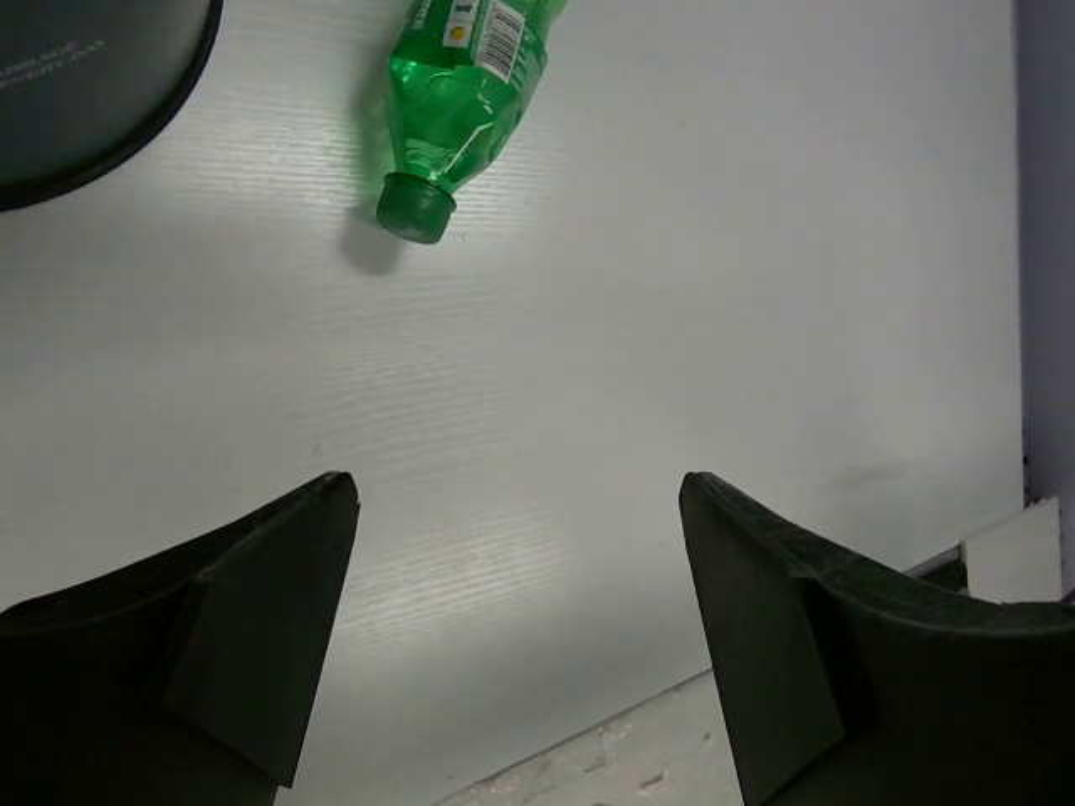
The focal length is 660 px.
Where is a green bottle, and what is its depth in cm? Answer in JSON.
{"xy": [462, 93], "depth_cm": 26.6}
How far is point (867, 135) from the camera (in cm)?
49.4
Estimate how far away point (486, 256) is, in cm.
33.2
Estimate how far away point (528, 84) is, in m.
0.281
